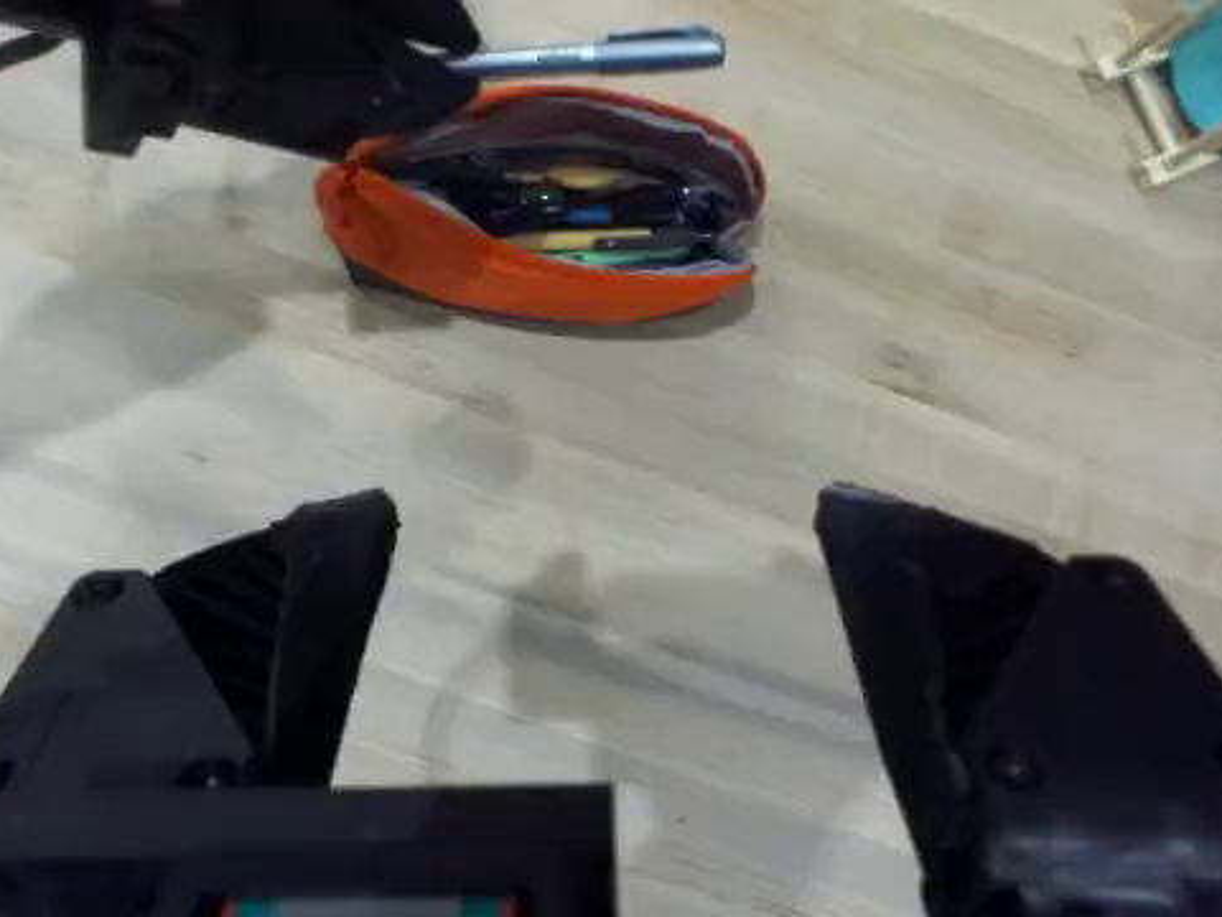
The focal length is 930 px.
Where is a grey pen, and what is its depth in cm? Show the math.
Location: (675, 49)
Opposite edges: (460, 72), (723, 45)
Size in pixels = sqrt((723 - 460)^2 + (72 - 45)^2) = 264 px
True size: about 9.2 cm
Distance from the camera = focal length * true size / size in pixels = 930 * 9.2 / 264 = 32.4 cm
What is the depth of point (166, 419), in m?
0.50
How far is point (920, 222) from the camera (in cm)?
54.1
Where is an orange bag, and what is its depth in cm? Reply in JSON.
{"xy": [416, 250], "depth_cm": 45.1}
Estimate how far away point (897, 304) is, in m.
0.53
